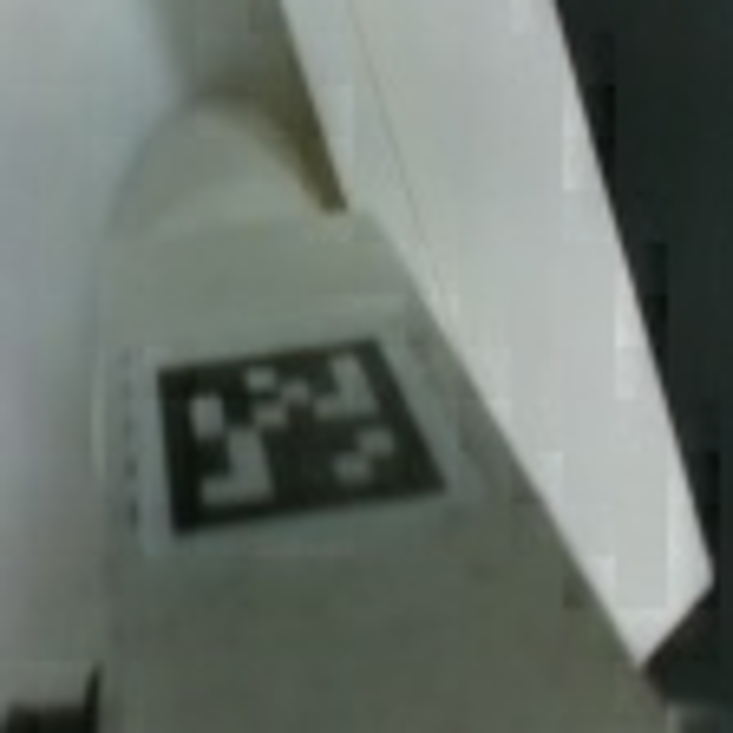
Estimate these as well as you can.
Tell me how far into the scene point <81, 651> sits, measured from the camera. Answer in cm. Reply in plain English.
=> Relative to the camera, point <81, 651> sits at a depth of 15.2 cm.
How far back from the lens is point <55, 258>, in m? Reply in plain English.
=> From where the picture was taken, point <55, 258> is about 0.141 m away.
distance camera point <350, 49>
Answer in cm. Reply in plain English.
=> The z-distance from the camera to point <350, 49> is 11.8 cm.
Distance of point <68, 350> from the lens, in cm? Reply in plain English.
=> Looking through the camera, point <68, 350> is about 14.4 cm away.
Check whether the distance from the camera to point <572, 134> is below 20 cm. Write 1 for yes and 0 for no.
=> 1
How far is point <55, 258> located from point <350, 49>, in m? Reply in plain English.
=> Point <55, 258> and point <350, 49> sit about 0.049 m from each other.
